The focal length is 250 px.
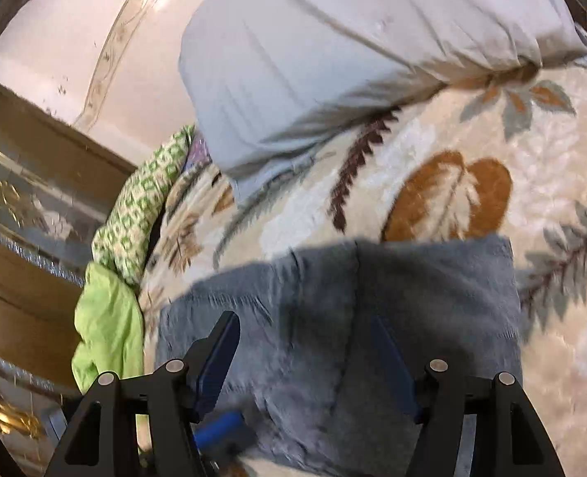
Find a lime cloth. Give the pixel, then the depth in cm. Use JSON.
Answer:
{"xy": [105, 329], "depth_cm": 45.8}

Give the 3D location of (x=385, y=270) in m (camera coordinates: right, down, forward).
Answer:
(0.071, 0.024, 0.184)

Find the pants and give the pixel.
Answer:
(381, 317)

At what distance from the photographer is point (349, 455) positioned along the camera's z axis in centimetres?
13.9

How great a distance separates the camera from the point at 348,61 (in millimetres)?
229

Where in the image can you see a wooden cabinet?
(22, 222)

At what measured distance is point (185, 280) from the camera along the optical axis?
0.45 meters

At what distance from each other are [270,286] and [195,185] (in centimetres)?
44.7

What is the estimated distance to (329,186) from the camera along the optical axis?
0.30 meters

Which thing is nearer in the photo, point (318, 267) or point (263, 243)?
point (318, 267)

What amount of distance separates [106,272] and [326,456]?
705 millimetres

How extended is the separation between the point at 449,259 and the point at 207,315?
0.27 m

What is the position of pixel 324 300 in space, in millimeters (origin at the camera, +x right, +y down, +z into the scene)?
(26, 52, 208)

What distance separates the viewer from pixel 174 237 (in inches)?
22.18

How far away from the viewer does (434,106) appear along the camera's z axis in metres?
0.23

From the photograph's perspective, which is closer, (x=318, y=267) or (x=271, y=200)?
(x=318, y=267)

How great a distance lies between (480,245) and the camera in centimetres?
14.7

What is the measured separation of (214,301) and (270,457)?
7.38 inches

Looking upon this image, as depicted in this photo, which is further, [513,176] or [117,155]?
[117,155]

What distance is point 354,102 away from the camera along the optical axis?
0.26 meters
